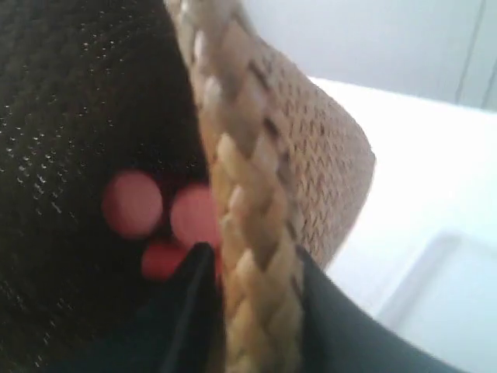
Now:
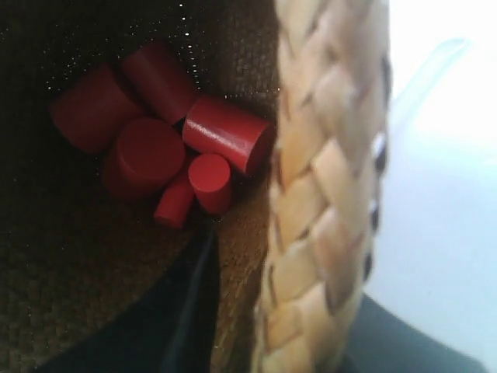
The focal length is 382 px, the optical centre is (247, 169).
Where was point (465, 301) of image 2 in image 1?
out of view
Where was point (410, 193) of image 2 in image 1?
[437, 318]
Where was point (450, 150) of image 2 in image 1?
[465, 279]
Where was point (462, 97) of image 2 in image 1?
[468, 236]
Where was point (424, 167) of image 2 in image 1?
[446, 294]
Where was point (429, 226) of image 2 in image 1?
[459, 348]
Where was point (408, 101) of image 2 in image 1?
[423, 239]
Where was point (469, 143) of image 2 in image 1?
[481, 273]
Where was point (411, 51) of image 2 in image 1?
[419, 201]
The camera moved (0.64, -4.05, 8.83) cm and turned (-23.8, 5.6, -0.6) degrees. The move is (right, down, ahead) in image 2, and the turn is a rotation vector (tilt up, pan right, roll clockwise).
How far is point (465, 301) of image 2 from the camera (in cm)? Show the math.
In image 1: out of view, so can't triangulate
Depth: about 29.2 cm
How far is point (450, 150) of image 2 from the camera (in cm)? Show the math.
In image 1: (465, 279)
Lens distortion: small
Corrected for the turn = (465, 279) rotated by (23.8, -5.6, 0.6) degrees = (412, 118)
Parallax in x = 412 - 450 = -38 px
Pixels from centre = 412 - 247 = 165 px
Depth = (focal length * move right - pixels from centre * move ahead) / parallax = (382 * 0.64 - 165 * 8.83) / (-38) = (244.48 - 1456.95) / (-38) = -1212.47 / (-38) = 31.9 cm
